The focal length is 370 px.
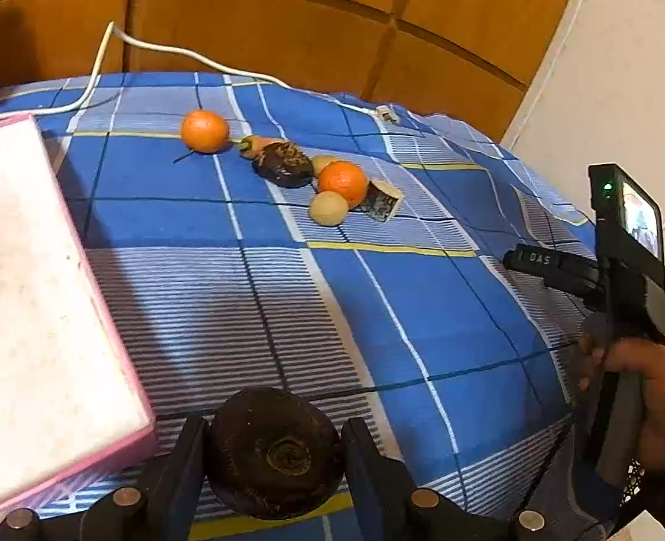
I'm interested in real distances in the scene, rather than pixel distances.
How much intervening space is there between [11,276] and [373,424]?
0.652 feet

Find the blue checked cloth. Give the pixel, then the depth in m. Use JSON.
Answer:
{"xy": [169, 221], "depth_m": 0.215}

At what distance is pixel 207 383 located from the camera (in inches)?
5.67

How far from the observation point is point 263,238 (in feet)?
0.765

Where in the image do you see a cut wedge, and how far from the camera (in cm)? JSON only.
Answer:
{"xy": [383, 200], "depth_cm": 29.5}

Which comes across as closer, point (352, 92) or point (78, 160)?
point (78, 160)

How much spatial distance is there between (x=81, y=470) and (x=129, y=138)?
28.7 centimetres

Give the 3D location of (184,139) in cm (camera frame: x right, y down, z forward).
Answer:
(-11.9, -11.4, 28.3)

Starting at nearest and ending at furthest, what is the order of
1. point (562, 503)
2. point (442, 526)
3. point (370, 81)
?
1. point (442, 526)
2. point (562, 503)
3. point (370, 81)

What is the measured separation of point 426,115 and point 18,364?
0.737 m

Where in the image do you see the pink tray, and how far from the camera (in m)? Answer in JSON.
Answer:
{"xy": [108, 330], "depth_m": 0.111}

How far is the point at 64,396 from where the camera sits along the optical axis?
4.38 inches

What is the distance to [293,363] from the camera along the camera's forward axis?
16.8 centimetres

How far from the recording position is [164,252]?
194 millimetres

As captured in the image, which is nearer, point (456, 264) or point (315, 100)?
point (456, 264)

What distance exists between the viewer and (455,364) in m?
0.207

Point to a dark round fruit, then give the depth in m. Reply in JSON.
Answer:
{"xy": [275, 454], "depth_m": 0.094}

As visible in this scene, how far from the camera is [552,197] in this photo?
2.073 ft

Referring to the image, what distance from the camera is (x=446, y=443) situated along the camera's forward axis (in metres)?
0.164

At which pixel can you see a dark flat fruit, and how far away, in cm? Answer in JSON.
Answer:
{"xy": [283, 164], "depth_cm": 28.2}

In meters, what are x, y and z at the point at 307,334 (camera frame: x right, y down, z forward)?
(-0.012, 0.032, 0.185)

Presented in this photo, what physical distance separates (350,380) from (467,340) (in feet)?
0.323
